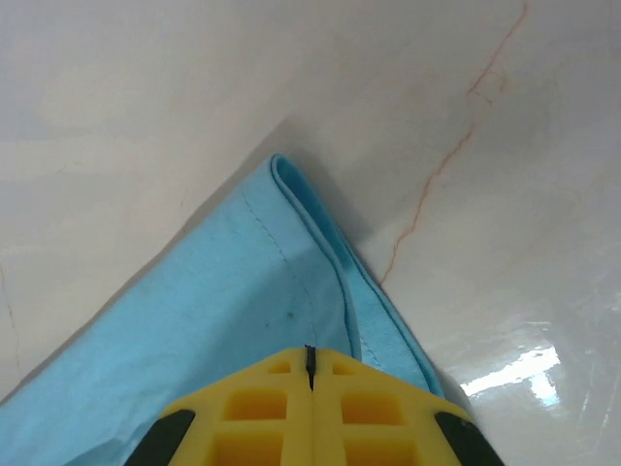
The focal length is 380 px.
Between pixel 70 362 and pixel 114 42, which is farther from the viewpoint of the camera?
pixel 70 362

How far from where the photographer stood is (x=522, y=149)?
11.3cm

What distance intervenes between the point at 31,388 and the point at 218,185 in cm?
21.6

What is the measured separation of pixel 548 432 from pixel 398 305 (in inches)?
2.62

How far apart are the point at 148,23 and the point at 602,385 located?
21.1 centimetres

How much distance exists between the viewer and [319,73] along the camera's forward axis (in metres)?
0.132

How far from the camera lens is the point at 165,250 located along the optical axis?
7.22 inches

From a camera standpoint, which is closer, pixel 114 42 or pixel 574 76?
pixel 574 76

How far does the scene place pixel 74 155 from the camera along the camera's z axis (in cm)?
19.3

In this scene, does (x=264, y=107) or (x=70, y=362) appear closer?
(x=264, y=107)

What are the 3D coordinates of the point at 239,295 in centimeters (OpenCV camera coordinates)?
(-2.9, 2.6, 16.0)

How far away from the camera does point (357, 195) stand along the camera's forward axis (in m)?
0.137

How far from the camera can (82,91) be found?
17.9 cm

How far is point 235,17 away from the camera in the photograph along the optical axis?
0.139m

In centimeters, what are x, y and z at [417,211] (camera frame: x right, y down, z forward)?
(3.7, -0.7, 13.0)

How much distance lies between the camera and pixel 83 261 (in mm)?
212

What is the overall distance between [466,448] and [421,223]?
86 mm

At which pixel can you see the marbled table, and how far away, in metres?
(194, 78), 0.152 metres
